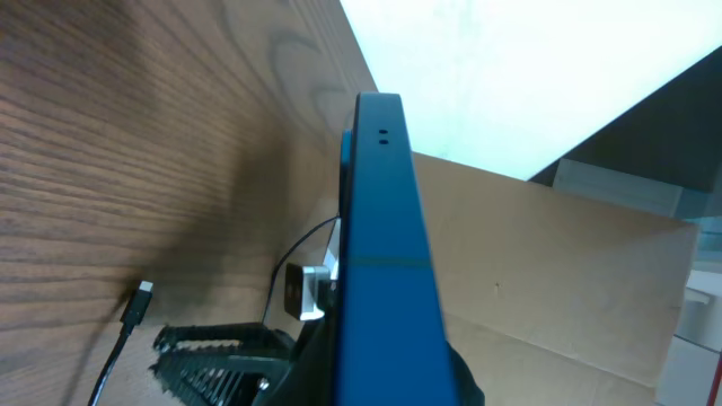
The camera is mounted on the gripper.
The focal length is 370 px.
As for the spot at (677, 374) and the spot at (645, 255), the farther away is the spot at (677, 374).
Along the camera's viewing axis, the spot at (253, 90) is 309 mm out.
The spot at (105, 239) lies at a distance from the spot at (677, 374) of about 3584 mm.
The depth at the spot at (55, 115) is 169 mm.
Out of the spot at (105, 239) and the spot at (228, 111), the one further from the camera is the spot at (228, 111).
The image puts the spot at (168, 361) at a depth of 217 mm.
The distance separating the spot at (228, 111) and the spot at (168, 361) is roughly 181 mm.
